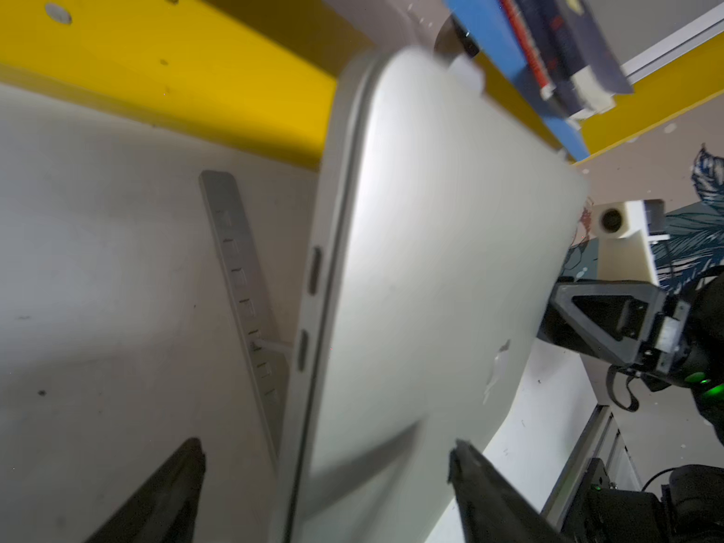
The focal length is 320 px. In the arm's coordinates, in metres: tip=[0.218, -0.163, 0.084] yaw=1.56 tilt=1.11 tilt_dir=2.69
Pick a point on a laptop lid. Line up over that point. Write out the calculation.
Laptop lid: at (421, 243)
Where the gripper would land: (331, 453)
Offset right in the picture ~ -0.017 m (measured in the arm's xy plane; from this camera angle, the point appears right of the landing spot)
Offset up in the picture ~ 0.038 m
Picture right, in the arm's axes = (cos(yaw), sin(yaw)) = (cos(1.56), sin(1.56)) = (0.011, 1.000)
Picture up, in the arm's axes = (-sin(yaw), cos(yaw)) = (-1.000, 0.011)
Move = offset right * picture right + offset up * picture up = -0.017 * (0.011, 1.000) + 0.038 * (-1.000, 0.011) = (-0.038, -0.017) m
New position = tip + move = (0.218, -0.163) + (-0.038, -0.017) = (0.180, -0.180) m
Length of the move = sqrt((-0.038)**2 + (-0.017)**2) = 0.042 m
Lined up already (within 0.02 m)? 0.042 >= 0.02, so no
